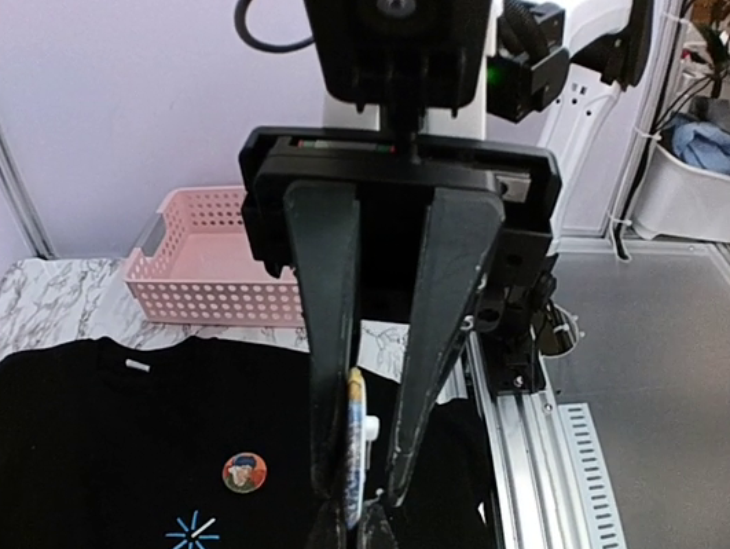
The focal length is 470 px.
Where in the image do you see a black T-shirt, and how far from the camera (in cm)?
(51, 480), 38.5 cm

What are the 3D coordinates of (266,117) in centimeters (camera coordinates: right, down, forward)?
(-13.7, -21.9, 62.0)

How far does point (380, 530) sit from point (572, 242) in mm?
727

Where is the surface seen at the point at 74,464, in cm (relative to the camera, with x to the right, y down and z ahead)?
(-30.7, 20.1, 40.3)

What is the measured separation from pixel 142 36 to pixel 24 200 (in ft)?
1.254

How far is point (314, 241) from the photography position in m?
0.121

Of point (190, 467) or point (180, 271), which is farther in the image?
point (180, 271)

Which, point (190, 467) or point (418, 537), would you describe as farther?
point (190, 467)

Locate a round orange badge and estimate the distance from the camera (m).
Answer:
(245, 474), 0.410 m

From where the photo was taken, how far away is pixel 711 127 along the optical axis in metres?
0.595

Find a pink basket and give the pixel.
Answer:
[208, 268]

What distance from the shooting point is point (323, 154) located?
0.137 m

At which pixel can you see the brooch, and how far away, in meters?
(355,439), 0.092 meters

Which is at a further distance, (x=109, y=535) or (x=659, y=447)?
(x=659, y=447)

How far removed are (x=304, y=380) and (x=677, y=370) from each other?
0.482 meters

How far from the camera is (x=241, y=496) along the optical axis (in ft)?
1.298

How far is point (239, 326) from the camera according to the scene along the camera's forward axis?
1.853 ft

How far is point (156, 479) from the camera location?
1.319 feet

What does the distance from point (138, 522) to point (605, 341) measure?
23.12 inches

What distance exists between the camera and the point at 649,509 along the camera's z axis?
1.274ft

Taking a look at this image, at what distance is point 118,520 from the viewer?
0.365 metres
